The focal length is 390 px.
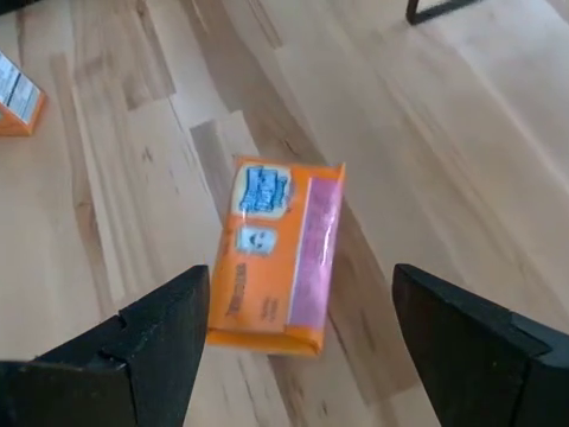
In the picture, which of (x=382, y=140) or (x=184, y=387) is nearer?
(x=184, y=387)

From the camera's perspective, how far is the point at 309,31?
1.091 feet

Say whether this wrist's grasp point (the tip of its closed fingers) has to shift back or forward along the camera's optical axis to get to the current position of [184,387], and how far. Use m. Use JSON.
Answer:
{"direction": "back", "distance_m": 0.025}

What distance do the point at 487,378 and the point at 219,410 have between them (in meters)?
0.197

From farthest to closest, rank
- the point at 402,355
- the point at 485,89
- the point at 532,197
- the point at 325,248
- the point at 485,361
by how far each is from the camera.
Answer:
1. the point at 485,89
2. the point at 532,197
3. the point at 402,355
4. the point at 325,248
5. the point at 485,361

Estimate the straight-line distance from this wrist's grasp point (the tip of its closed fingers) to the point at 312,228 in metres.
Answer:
0.029

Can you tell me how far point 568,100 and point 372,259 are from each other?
190 mm

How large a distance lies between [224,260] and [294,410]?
138 millimetres

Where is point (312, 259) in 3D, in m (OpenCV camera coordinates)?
(0.009, 0.016, 0.131)

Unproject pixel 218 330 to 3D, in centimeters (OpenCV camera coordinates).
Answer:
(-2.2, 3.8, 12.5)

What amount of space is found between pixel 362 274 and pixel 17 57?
0.375m

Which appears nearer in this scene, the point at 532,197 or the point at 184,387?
the point at 184,387

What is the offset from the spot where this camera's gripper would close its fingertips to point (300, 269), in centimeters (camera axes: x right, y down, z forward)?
(-0.1, 0.0, 2.0)

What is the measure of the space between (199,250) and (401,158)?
15.8cm

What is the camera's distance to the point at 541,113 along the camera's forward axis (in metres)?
0.283

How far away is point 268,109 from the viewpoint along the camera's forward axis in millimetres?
306

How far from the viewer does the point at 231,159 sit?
0.958 ft

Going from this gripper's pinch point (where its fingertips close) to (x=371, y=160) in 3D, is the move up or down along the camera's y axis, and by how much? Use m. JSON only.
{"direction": "up", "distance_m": 0.057}

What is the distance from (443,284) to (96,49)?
1.228 ft

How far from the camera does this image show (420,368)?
3.54 inches

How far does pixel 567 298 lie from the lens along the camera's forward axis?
23.5 centimetres

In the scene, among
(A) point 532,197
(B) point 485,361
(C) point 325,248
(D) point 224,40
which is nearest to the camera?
(B) point 485,361

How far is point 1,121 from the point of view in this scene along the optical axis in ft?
0.987

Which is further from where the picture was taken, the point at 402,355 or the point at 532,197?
the point at 532,197

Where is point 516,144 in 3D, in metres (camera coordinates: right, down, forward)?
(0.164, -0.049, 0.276)

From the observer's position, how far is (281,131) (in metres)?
0.297

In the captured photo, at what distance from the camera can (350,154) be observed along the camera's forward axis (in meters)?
0.284
